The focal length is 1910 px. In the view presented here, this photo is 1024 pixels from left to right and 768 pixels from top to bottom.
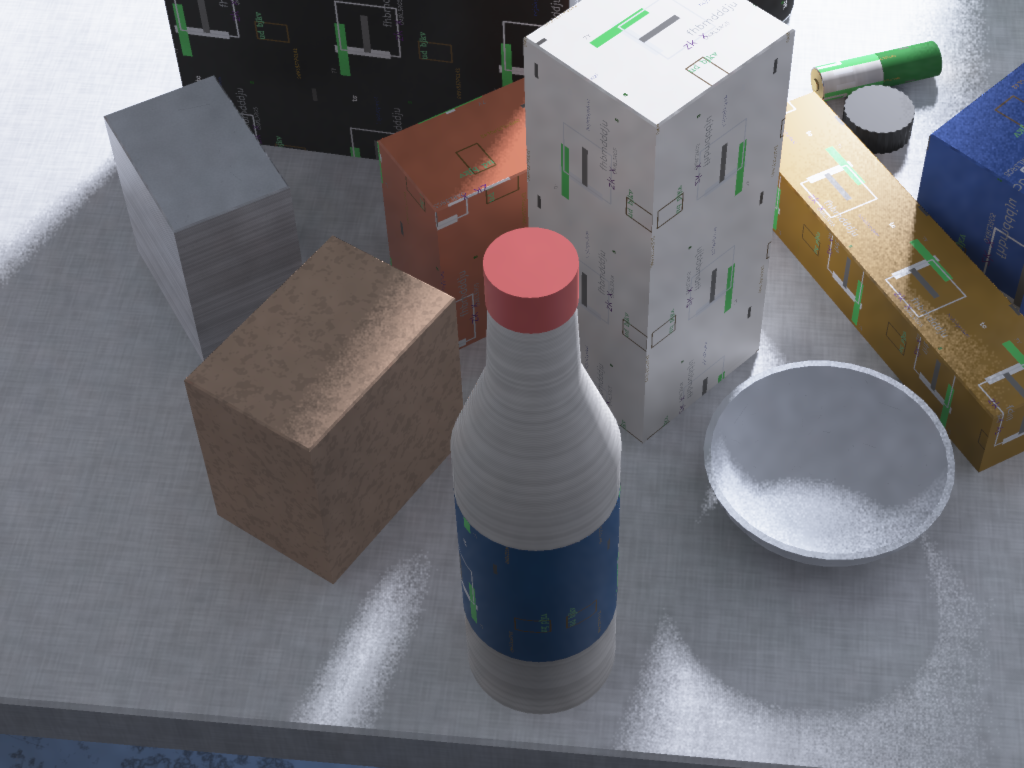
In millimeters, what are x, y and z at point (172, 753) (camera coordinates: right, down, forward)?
(-278, 302, 1565)

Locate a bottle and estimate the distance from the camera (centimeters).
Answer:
(537, 489), 64.7 centimeters

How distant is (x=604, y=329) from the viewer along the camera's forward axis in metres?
0.809

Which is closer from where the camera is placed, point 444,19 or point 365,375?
point 365,375

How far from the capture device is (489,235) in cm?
83.4

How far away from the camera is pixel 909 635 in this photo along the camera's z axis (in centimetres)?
77.7

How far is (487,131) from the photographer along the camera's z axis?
83.3cm

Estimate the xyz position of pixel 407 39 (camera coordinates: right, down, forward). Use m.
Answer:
(-0.049, -0.161, 0.892)

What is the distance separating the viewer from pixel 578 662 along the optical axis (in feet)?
2.411

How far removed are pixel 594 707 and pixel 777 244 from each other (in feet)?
0.876

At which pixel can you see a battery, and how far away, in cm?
(877,70), 96.8 cm

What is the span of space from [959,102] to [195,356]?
0.407 meters

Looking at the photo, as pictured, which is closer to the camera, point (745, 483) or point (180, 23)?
point (745, 483)

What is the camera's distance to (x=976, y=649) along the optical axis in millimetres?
772

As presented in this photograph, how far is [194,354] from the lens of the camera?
882 millimetres

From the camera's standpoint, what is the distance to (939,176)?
33.89 inches

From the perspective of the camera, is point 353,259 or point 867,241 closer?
point 353,259

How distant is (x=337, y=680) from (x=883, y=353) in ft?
0.947

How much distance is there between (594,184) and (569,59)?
0.054 m
